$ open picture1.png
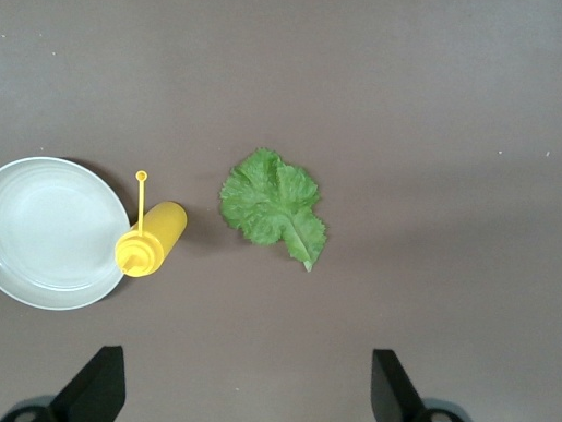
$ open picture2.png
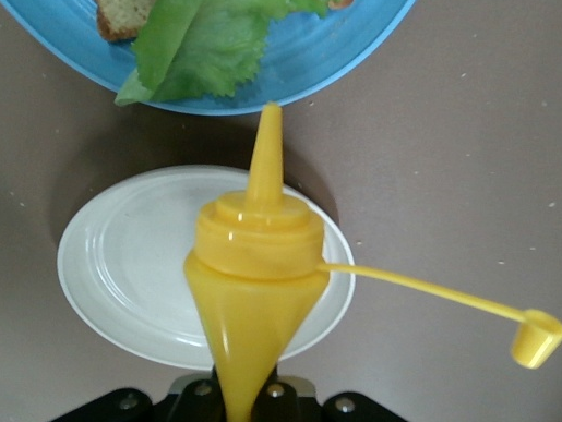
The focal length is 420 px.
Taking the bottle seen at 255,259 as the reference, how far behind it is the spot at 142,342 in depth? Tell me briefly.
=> The gap is 8.5 inches.
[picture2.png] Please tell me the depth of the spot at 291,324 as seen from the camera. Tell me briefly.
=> The camera is 4.9 inches from the spot at 291,324.
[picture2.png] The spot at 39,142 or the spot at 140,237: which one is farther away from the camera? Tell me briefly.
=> The spot at 140,237, by depth.
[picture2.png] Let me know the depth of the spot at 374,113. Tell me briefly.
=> I'd say 9.6 inches.
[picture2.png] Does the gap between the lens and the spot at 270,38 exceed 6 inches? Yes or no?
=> Yes
